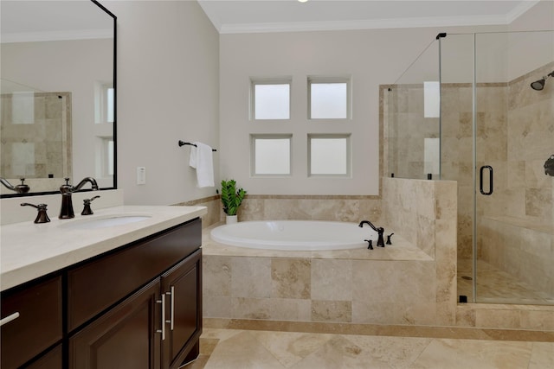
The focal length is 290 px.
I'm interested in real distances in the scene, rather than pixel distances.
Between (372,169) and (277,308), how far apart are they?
1.91 meters

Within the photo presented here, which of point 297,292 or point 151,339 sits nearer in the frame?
point 151,339

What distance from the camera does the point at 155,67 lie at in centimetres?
200

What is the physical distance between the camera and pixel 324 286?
1979 millimetres

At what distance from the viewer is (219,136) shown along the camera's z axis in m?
3.35

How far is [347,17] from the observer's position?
10.2ft

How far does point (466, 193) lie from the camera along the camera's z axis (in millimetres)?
2283

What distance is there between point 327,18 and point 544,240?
110 inches

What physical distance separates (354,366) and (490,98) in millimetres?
2636

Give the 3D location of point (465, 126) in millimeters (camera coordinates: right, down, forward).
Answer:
(1603, -494, 2484)

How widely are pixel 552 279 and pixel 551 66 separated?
5.72ft

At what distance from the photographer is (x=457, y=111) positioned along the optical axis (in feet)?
8.49

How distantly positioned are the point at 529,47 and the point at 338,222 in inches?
90.3

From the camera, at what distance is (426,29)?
10.4 ft

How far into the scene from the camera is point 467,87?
256 cm

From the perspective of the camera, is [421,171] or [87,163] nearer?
[87,163]

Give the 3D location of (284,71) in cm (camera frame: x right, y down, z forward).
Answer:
(8, -128, 330)

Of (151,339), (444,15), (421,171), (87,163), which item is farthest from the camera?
(444,15)

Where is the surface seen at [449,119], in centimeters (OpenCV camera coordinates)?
(152, -57, 257)

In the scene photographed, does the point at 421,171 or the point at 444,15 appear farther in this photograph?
the point at 444,15

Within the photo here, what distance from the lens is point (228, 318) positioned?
80.2 inches

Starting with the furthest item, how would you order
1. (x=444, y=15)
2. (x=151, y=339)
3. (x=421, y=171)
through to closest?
(x=444, y=15) → (x=421, y=171) → (x=151, y=339)

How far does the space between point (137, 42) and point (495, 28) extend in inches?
138
